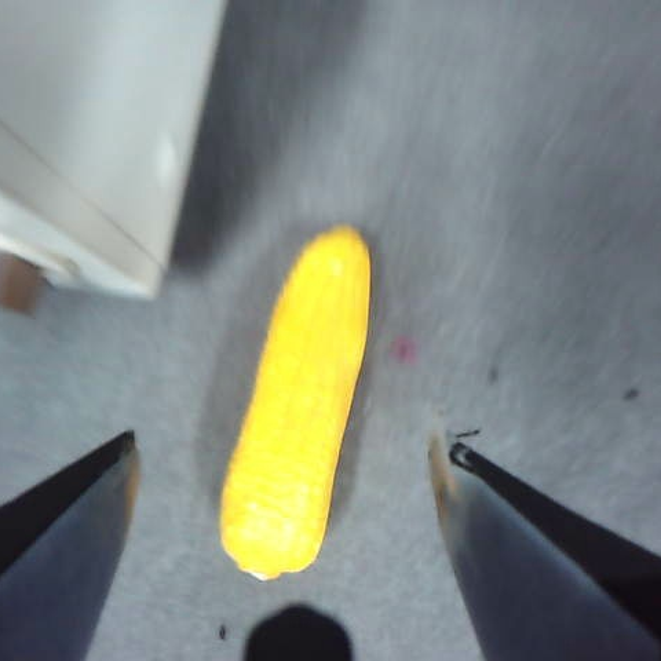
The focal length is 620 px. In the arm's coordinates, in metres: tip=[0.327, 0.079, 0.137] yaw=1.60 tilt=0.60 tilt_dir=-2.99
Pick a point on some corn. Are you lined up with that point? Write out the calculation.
Corn: pixel (298, 391)
Spot straight below the gripper: (305, 455)
Error right in the image ≈ -0.003 m
Error up in the image ≈ 0.023 m
Image right, in the arm's axes = (cos(yaw), sin(yaw)) = (cos(1.60), sin(1.60)) = (-0.029, 1.000)
Image up, in the arm's axes = (-sin(yaw), cos(yaw)) = (-1.000, -0.029)
Move = error right × image right + error up × image up = -0.003 × (-0.029, 1.000) + 0.023 × (-1.000, -0.029) = (-0.023, -0.004) m
New position = tip + move = (0.327, 0.079) + (-0.023, -0.004) = (0.304, 0.075) m
Length of the move = √((-0.023)² + (-0.004)²) = 0.023 m
Lined up (within 0.02 m)? 0.023 ≥ 0.02, so no
